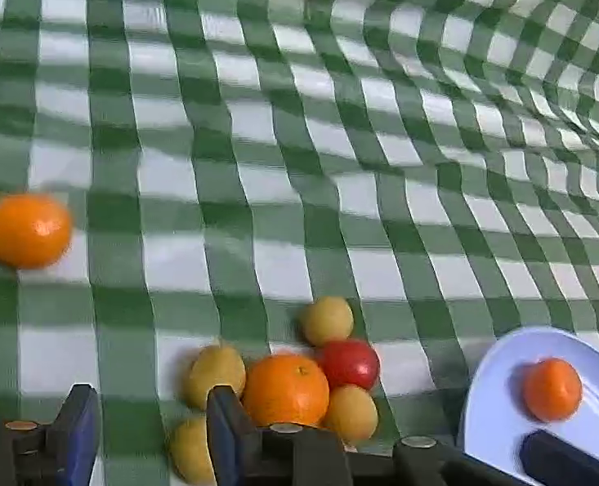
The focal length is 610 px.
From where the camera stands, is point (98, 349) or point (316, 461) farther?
point (98, 349)

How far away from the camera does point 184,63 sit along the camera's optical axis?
1.315ft

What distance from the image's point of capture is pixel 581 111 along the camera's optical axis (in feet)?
2.160

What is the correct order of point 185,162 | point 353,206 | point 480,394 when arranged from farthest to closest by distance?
point 353,206, point 185,162, point 480,394

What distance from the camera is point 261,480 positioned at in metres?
0.094

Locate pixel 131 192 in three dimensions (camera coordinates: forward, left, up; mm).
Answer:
(307, 87, 27)

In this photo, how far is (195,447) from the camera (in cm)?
22.1

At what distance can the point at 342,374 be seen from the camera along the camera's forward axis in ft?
0.916

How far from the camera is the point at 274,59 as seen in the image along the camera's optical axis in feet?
1.468

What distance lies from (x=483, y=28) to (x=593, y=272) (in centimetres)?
26.0

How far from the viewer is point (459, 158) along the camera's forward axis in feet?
1.525

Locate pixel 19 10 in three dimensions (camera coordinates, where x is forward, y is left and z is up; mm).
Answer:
(374, 191, 168)

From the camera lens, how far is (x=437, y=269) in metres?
0.374

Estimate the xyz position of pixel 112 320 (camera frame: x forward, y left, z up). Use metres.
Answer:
(0.255, 0.081, -0.034)

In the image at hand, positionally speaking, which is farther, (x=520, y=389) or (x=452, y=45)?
(x=452, y=45)

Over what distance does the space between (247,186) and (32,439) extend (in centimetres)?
26.2

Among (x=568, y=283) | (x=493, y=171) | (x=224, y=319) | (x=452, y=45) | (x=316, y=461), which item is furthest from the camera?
(x=452, y=45)

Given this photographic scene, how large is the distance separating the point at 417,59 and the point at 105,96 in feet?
1.033

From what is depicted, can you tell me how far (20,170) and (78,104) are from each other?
7.0 cm

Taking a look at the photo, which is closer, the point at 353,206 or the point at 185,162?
the point at 185,162

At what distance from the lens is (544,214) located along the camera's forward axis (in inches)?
18.67

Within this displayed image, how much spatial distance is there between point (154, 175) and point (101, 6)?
0.179 metres

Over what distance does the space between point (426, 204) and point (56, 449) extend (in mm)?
346
